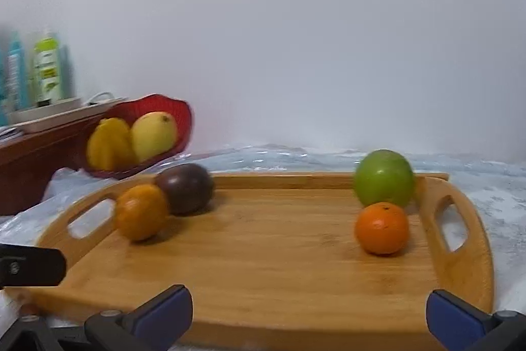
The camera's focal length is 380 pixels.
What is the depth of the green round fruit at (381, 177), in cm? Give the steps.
Physical size: about 5.5 cm
Edges: (354, 177), (414, 178)
Size in the image = sqrt((414 - 354)^2 + (178 - 177)^2) = 60 px
Distance from the camera = focal length * physical size / size in the image = 380 * 5.5 / 60 = 34.8 cm
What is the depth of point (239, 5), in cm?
69.9
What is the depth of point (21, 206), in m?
0.487
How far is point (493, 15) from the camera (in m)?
0.622
